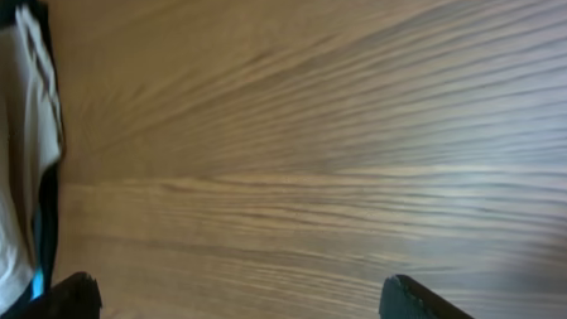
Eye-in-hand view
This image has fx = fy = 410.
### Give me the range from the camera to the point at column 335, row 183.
roughly 35.9 cm

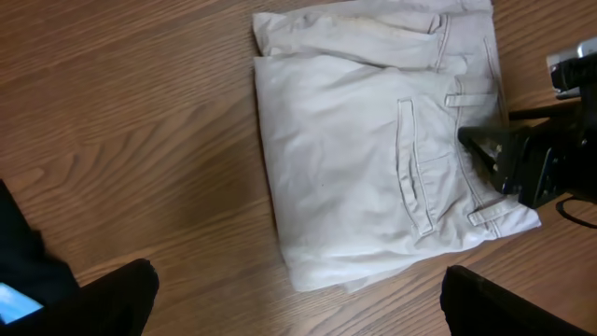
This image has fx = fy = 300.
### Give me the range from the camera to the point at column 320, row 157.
roughly 29.0 cm

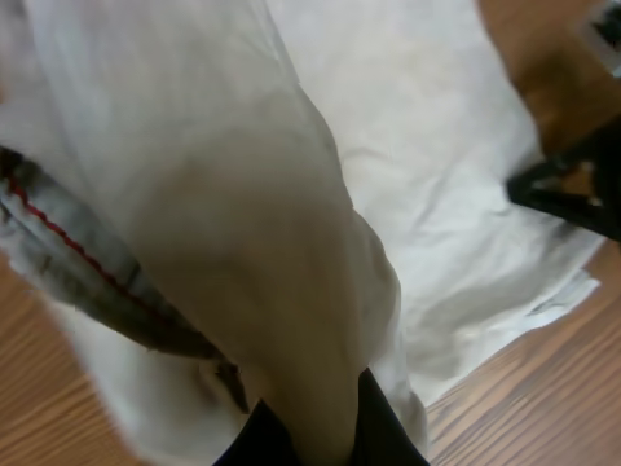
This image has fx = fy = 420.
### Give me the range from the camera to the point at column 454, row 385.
roughly 30.1 cm

